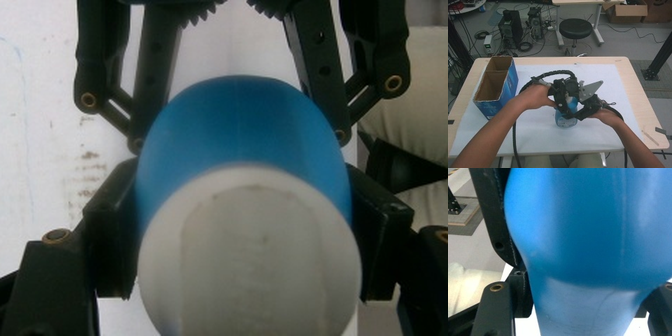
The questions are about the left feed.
Does the gap between the lens and the white cap near [248, 266] exceed 12 cm? (Y/N)

N

distance from camera to the spot at pixel [84, 125]? Answer in cm.

I'd say 27.1 cm.

how far behind the spot at pixel [107, 218], depth-wise, is the spot at pixel [74, 115]? Answer in cm.

That's about 20.0 cm.

The spot at pixel [413, 311] vs the spot at pixel [418, 100], which is nearer the lens?

The spot at pixel [413, 311] is nearer the lens.

